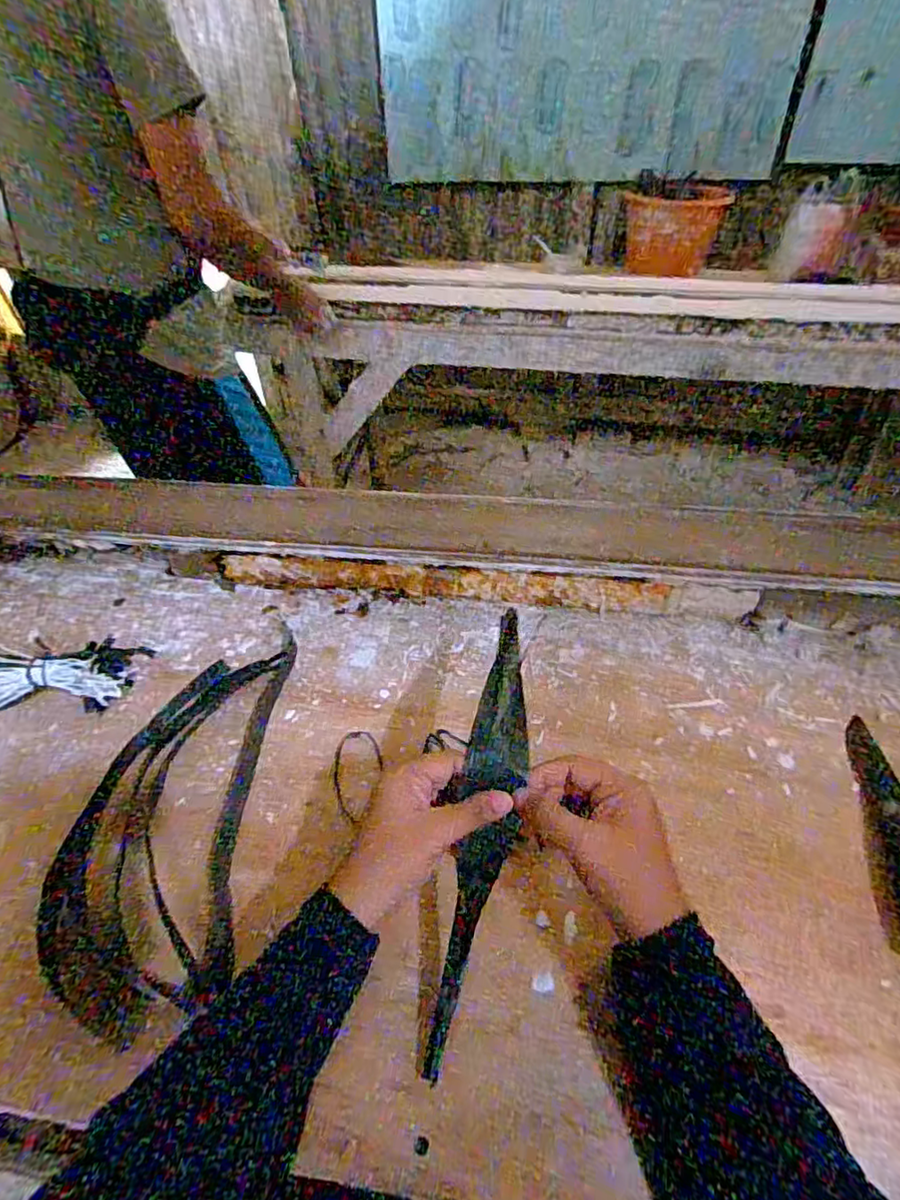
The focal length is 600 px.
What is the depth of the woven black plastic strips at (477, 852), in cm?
38.8
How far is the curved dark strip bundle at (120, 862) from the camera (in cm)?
47.1
